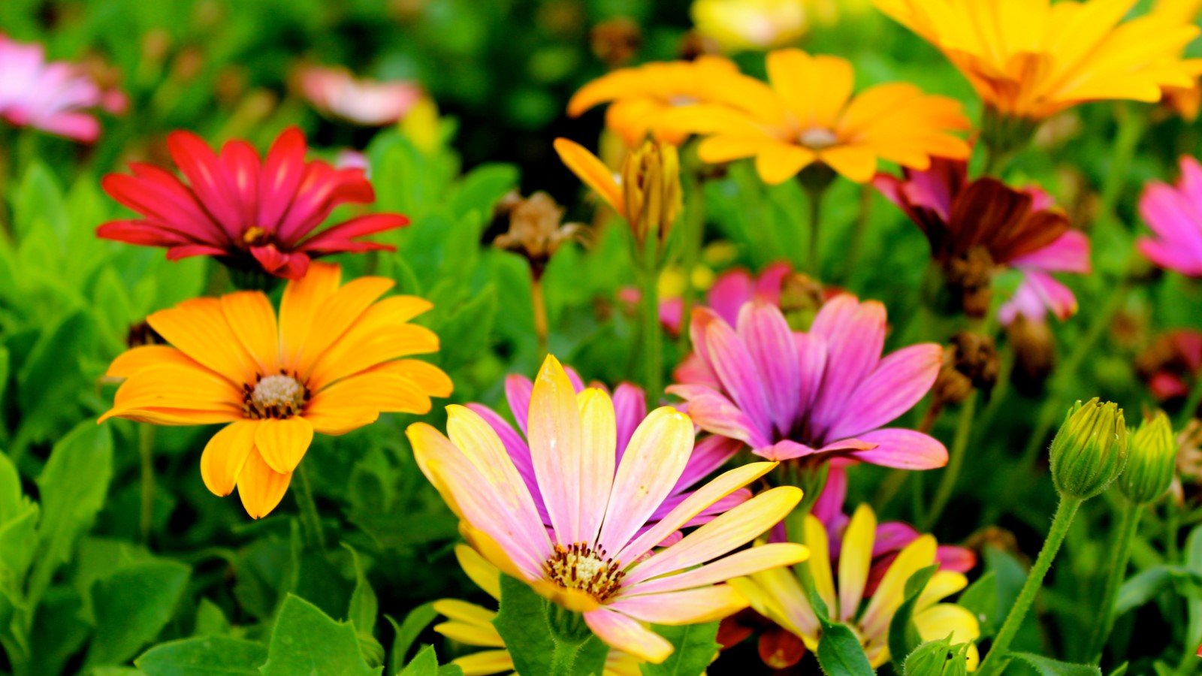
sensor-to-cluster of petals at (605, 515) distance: 263 mm
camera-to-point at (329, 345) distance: 286 mm
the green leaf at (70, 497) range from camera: 313 mm
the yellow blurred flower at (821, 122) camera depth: 340 mm
